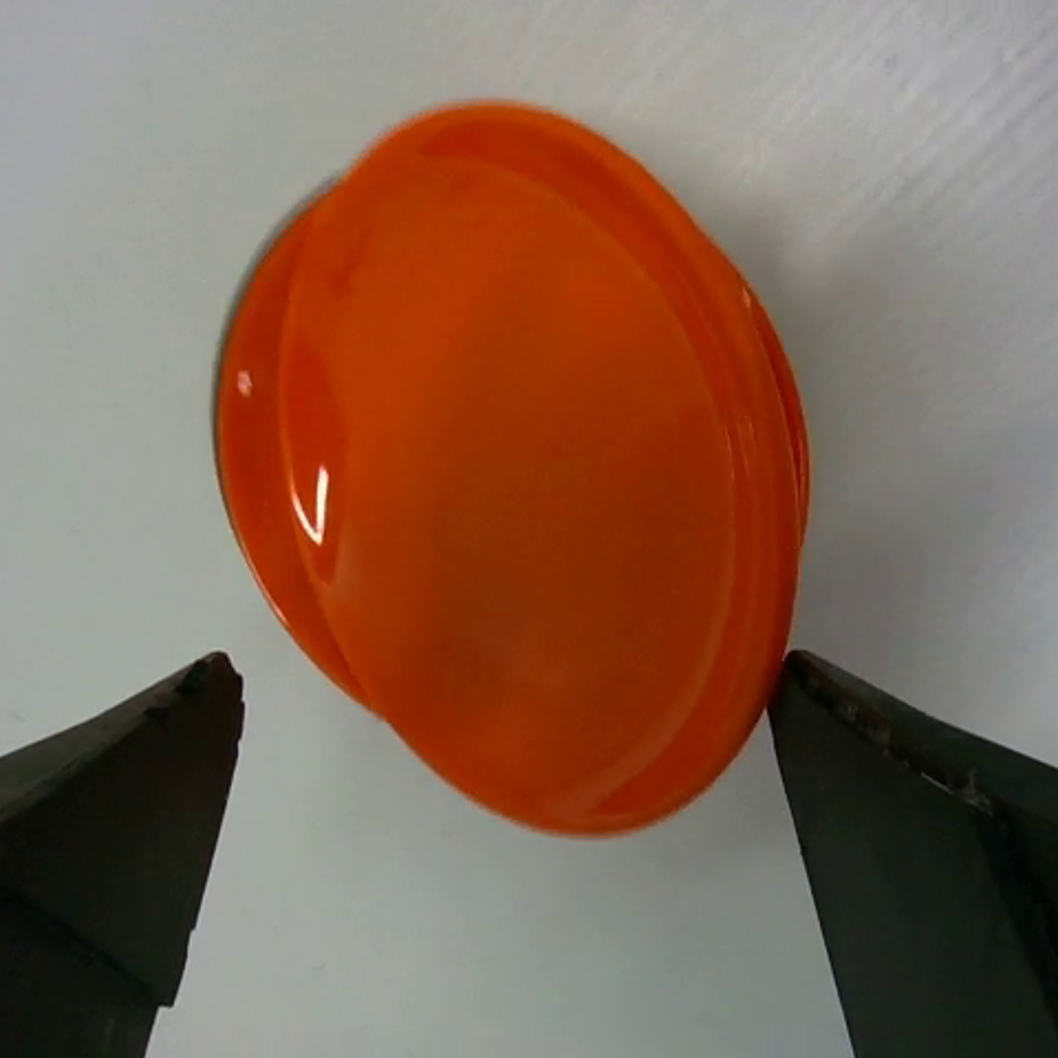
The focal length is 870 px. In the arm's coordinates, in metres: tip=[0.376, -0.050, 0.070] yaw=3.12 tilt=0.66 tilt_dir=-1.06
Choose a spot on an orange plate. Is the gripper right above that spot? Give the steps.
Orange plate: pixel (441, 463)
Going straight down, the gripper lands at: (621, 539)
Error right in the picture: about -0.036 m
Error up in the picture: about 0.022 m
Picture right, in the arm's axes = (cos(yaw), sin(yaw)) = (cos(3.12), sin(3.12)) = (-1.000, 0.022)
Picture up, in the arm's axes = (-sin(yaw), cos(yaw)) = (-0.022, -1.000)
Move = error right * picture right + error up * picture up = -0.036 * (-1.000, 0.022) + 0.022 * (-0.022, -1.000) = (0.036, -0.023) m
Target = tip + move = (0.376, -0.050) + (0.036, -0.023) = (0.412, -0.073) m
Distance to move = sqrt(0.036^2 + (-0.023)^2) = 0.043 m
Lined up (within 0.02 m)? 0.043 >= 0.02, so no
